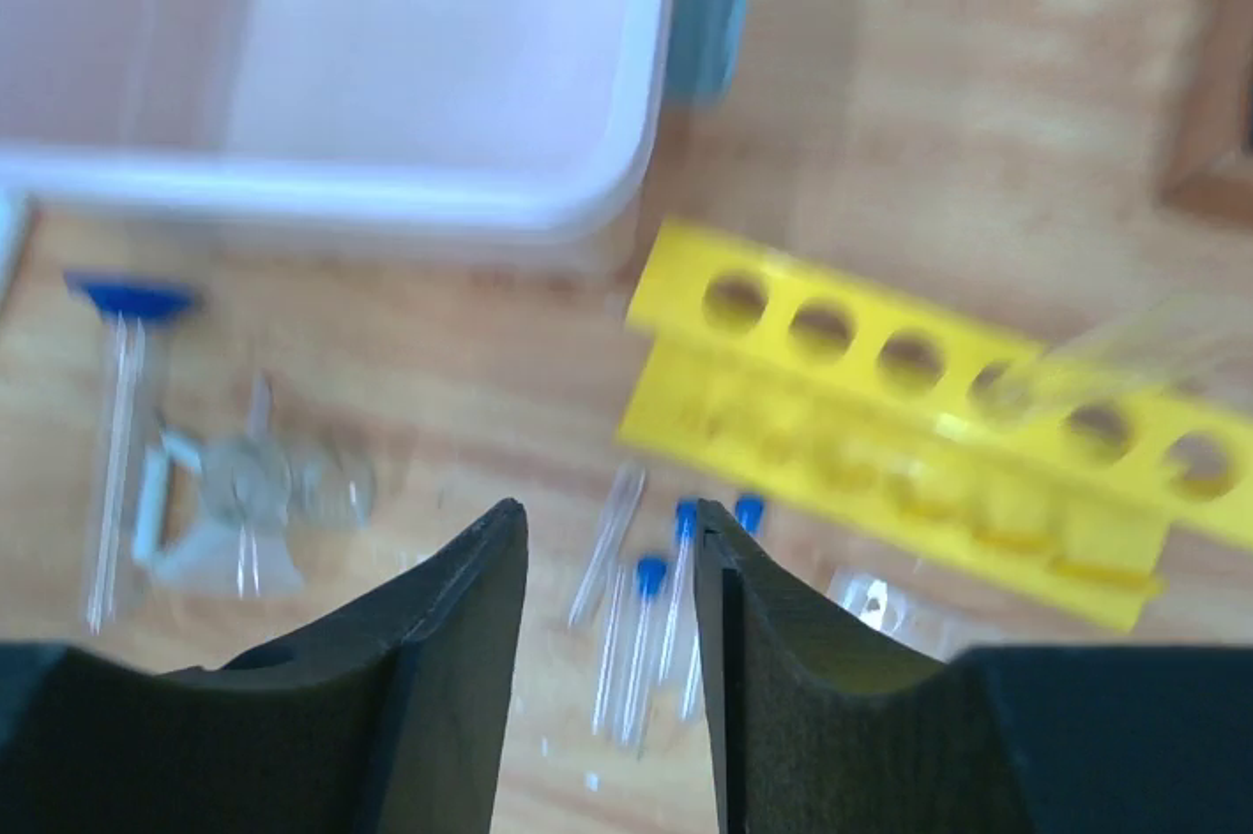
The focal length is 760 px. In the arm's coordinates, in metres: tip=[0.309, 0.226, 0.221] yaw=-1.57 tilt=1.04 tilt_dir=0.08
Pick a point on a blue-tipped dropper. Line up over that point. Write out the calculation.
Blue-tipped dropper: at (138, 304)
Going straight down, the gripper lands at: (687, 537)
Offset right in the picture ~ -0.257 m
Offset up in the picture ~ 0.108 m
Picture right, in the arm's axes = (cos(yaw), sin(yaw)) = (cos(-1.57), sin(-1.57)) = (0.001, -1.000)
Picture up, in the arm's axes = (-sin(yaw), cos(yaw)) = (1.000, 0.001)
Move = offset right * picture right + offset up * picture up = -0.257 * (0.001, -1.000) + 0.108 * (1.000, 0.001) = (0.108, 0.257) m
Goal = tip + move = (0.309, 0.226) + (0.108, 0.257) = (0.417, 0.483) m
Distance to move = sqrt(0.108**2 + 0.257**2) = 0.279 m
Lined up to begin with (within 0.02 m)? 0.279 >= 0.02, so no
